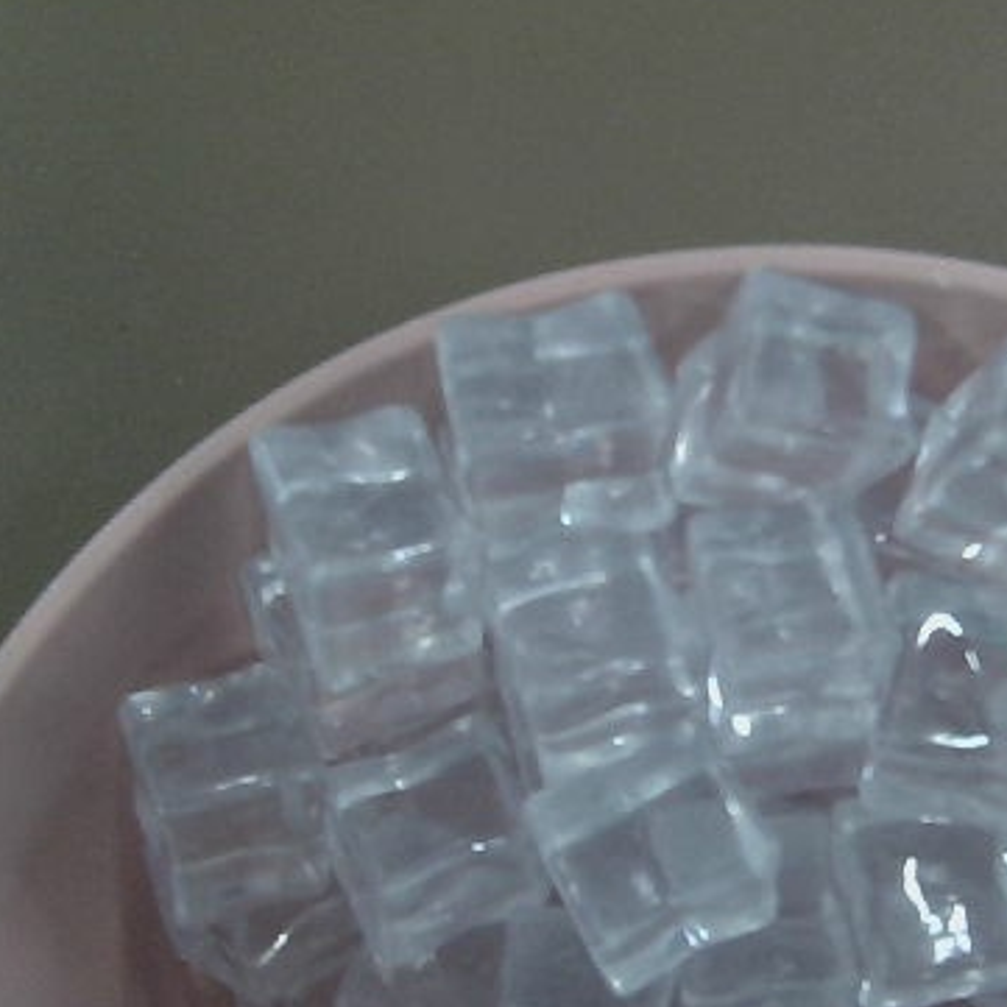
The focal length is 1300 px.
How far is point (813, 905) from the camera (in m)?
0.162
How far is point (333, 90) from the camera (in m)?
0.265
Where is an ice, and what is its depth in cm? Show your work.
Location: (796, 394)
Endpoints: (678, 386), (906, 392)
Apparent size = √((906 − 678)² + (392 − 386)²) = 228 px
Actual size ≈ 2.6 cm
Depth = focal length × actual size / apparent size = 1300 × 2.6 / 228 = 14.8 cm
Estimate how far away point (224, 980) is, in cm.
18.0
